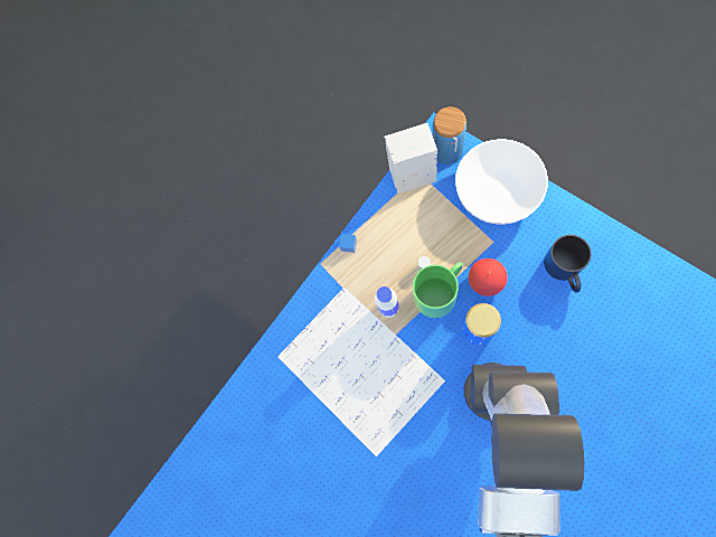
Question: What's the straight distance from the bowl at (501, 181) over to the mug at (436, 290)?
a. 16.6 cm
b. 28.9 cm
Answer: b

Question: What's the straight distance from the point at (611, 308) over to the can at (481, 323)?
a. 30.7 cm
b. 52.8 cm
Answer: a

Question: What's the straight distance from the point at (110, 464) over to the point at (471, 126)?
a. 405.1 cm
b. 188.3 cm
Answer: b

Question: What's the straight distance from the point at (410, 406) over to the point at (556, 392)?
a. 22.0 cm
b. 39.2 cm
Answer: b

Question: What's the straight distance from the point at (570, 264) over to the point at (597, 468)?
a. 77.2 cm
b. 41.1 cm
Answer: b

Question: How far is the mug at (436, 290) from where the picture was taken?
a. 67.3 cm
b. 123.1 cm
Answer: b

